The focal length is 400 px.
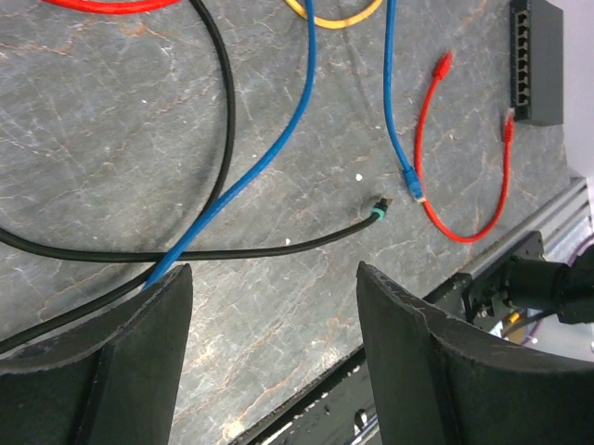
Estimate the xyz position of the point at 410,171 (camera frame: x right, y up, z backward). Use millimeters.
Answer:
(113, 51, -408)

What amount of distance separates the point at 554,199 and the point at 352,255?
442mm

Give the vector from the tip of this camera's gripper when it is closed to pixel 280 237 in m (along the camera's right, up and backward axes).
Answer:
(-0.005, 0.007, -0.175)

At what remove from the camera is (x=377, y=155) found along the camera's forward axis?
1.281 ft

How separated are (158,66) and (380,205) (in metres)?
0.217

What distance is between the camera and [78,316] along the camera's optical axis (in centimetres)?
23.1

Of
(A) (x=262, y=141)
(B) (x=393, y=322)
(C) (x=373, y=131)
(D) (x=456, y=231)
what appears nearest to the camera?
(B) (x=393, y=322)

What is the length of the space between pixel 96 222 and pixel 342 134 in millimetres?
218

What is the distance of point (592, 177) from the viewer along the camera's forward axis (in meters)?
0.698

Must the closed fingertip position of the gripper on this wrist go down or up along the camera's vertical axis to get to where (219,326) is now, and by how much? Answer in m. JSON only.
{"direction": "down", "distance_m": 0.058}

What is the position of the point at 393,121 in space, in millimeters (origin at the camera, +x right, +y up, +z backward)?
(96, 100, -403)

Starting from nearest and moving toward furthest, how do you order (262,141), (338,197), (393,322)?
(393,322) < (262,141) < (338,197)

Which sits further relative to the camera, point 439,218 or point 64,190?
point 439,218

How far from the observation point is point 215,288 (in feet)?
0.952

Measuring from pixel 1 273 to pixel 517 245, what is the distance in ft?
1.878

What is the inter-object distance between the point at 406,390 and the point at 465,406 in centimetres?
3.1

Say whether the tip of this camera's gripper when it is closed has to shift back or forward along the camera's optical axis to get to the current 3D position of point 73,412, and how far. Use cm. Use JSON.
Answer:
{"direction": "back", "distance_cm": 8.8}

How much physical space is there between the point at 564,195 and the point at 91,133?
2.280ft

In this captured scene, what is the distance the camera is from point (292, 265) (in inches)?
13.06

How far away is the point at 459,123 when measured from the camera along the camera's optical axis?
1.557 ft

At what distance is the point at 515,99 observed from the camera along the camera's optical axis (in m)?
0.541

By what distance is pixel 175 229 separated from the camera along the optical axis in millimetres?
271

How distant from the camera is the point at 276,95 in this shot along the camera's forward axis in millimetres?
317

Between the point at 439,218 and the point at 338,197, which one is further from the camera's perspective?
the point at 439,218

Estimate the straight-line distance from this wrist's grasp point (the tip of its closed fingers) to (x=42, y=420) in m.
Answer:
0.100

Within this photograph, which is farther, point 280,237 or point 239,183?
point 280,237

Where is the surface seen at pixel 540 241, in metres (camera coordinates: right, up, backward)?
(0.350, -0.027, -0.589)
